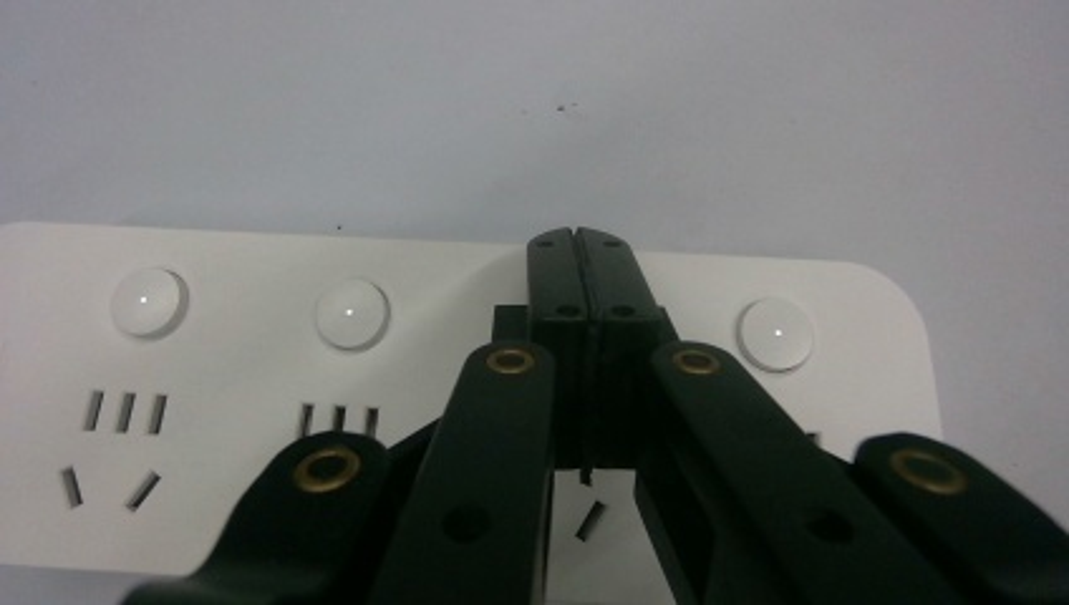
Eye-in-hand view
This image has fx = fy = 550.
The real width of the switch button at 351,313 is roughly 1.4 cm.
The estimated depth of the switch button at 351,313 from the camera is 11.1 cm.
